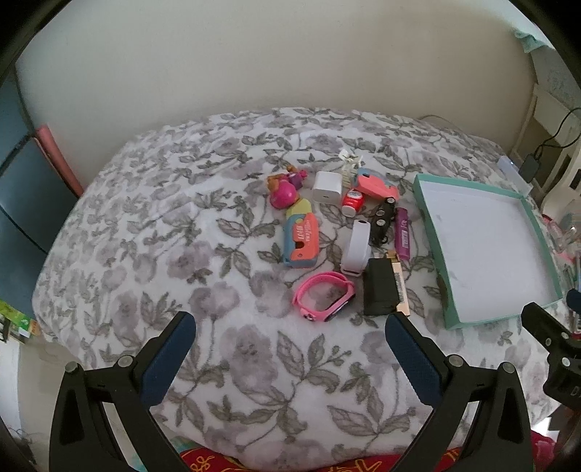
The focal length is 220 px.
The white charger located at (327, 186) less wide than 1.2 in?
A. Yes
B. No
B. No

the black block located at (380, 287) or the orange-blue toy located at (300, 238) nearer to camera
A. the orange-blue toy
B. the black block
B. the black block

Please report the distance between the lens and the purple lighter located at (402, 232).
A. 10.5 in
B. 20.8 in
A. 10.5 in

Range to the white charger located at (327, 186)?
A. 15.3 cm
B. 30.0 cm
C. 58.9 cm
B. 30.0 cm

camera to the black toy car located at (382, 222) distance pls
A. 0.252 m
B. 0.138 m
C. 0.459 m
A. 0.252 m

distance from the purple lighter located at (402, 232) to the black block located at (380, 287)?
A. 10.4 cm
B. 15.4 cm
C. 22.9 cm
A. 10.4 cm

